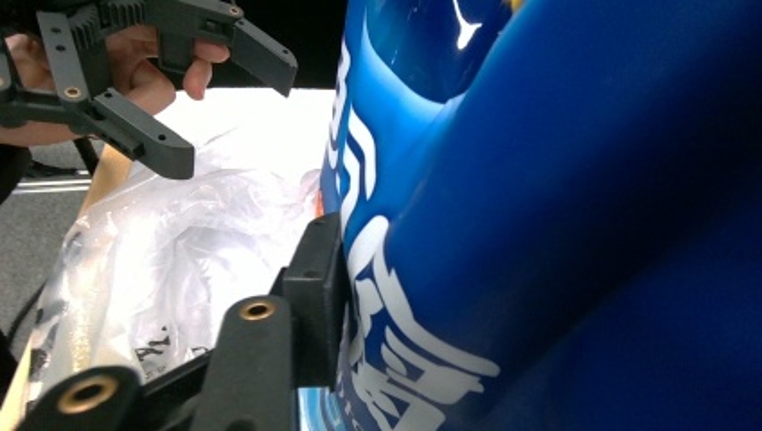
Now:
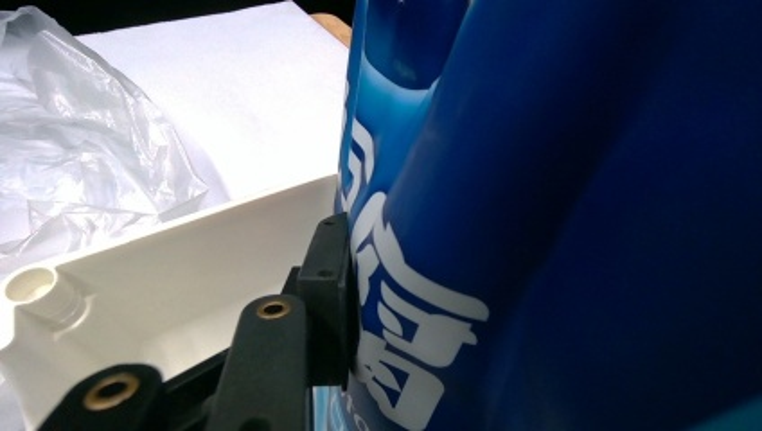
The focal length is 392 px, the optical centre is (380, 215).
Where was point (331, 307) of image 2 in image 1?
on the gripper
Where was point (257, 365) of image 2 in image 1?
on the gripper
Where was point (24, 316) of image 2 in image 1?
out of view
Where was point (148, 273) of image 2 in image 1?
out of view
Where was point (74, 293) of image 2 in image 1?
out of view
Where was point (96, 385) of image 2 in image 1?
on the gripper
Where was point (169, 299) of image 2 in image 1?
out of view
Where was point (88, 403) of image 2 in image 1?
on the gripper
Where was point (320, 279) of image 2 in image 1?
on the gripper
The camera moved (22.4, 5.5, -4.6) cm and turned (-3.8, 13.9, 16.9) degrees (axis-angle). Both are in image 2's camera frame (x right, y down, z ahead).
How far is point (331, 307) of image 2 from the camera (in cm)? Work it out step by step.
In image 1: it moves with the camera, so can't triangulate
Depth by eye ≈ 7.8 cm
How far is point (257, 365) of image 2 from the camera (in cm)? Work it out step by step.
In image 1: it moves with the camera, so can't triangulate
Depth by eye ≈ 5.8 cm
